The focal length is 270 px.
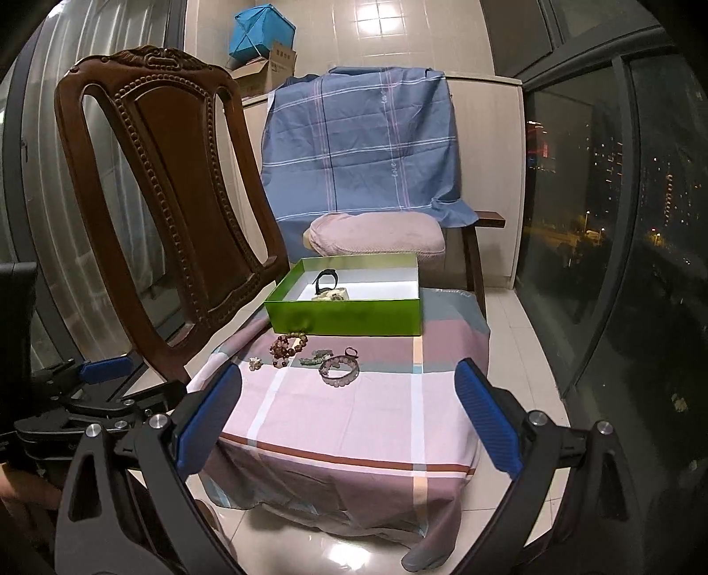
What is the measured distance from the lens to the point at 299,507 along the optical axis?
36.0 centimetres

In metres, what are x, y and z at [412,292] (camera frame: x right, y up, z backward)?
(0.134, -0.011, -0.580)

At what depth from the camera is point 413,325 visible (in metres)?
0.442

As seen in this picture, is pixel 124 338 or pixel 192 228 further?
pixel 124 338

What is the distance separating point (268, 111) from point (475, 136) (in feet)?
3.388

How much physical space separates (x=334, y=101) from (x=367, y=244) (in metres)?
0.871

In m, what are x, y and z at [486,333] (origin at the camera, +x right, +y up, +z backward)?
(0.261, -0.089, -0.470)

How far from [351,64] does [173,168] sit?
1559 mm

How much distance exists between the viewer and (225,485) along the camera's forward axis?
345 mm

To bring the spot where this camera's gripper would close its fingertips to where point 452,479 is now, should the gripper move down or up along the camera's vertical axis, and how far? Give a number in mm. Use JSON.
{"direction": "down", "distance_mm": 170}

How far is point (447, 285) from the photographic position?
142.4cm

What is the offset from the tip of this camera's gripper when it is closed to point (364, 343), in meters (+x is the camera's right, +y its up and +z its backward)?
(0.024, -0.059, -0.324)

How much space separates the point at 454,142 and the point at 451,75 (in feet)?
1.151

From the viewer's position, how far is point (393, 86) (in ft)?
3.233

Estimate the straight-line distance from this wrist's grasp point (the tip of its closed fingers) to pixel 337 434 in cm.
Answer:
22.6

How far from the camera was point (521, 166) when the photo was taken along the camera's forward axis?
3.379ft

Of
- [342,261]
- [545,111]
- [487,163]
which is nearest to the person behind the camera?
[342,261]

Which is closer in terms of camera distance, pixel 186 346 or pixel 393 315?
pixel 186 346

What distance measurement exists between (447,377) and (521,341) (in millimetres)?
862

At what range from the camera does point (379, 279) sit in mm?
633

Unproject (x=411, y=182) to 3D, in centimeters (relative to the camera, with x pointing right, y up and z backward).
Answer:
(28.2, 48.1, -117.1)

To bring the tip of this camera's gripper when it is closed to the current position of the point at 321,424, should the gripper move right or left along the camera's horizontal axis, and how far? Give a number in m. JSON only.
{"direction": "left", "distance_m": 0.038}

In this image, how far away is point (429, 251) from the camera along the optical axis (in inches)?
25.35

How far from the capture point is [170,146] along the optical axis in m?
0.333

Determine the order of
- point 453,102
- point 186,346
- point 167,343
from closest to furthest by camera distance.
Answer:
point 167,343, point 186,346, point 453,102

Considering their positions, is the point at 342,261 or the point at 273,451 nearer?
the point at 273,451

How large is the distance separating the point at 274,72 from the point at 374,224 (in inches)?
48.27
